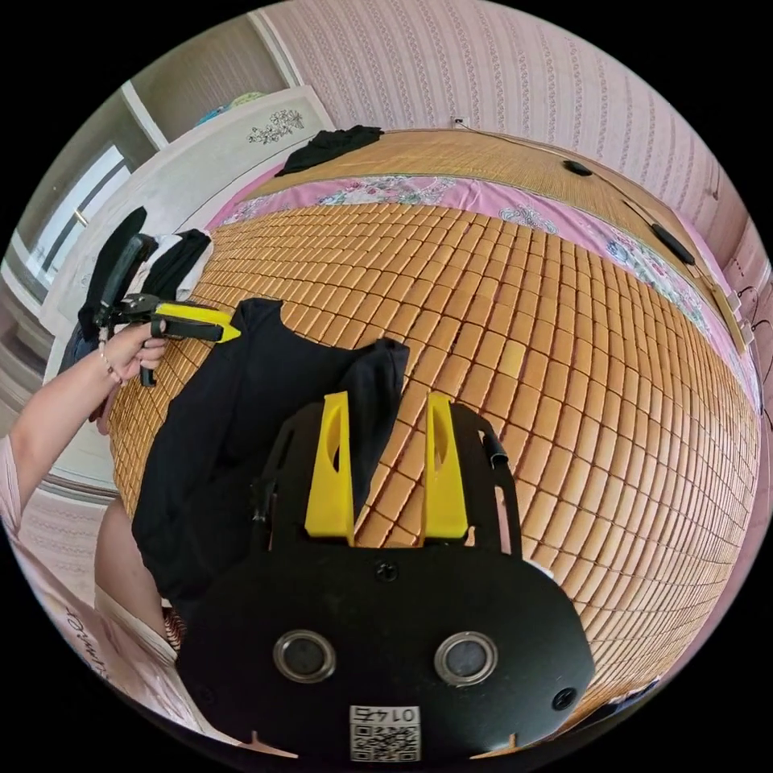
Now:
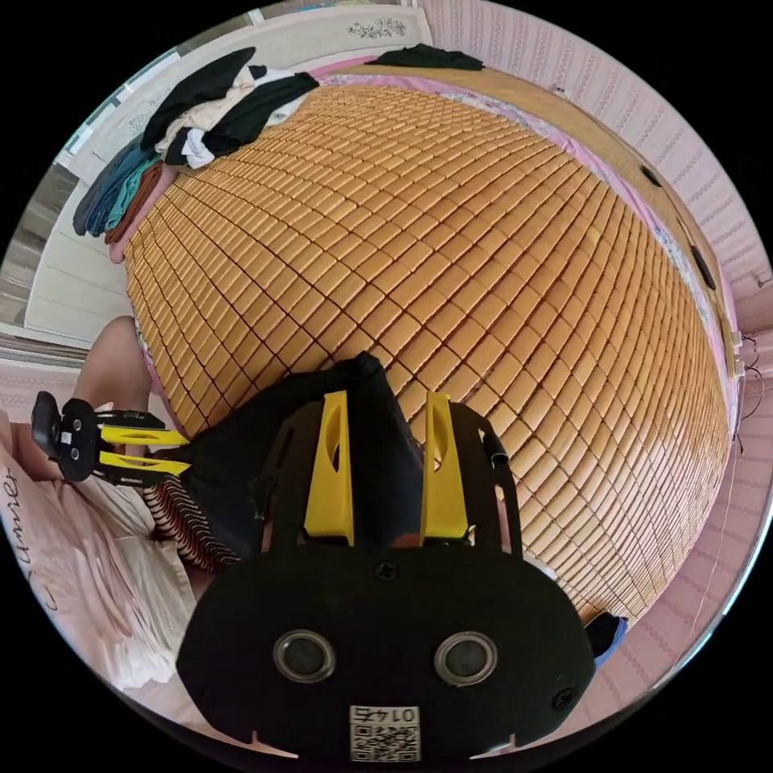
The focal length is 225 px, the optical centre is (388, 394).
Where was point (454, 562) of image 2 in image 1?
on the gripper
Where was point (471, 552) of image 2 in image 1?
on the gripper
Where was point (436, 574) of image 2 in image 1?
on the gripper
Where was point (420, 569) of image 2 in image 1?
on the gripper
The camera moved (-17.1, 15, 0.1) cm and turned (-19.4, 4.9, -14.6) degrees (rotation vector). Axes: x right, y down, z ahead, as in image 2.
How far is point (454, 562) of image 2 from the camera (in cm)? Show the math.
In image 1: it moves with the camera, so can't triangulate
Depth ~ 4.5 cm
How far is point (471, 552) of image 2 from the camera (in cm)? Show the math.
In image 1: it moves with the camera, so can't triangulate
Depth ~ 4.7 cm
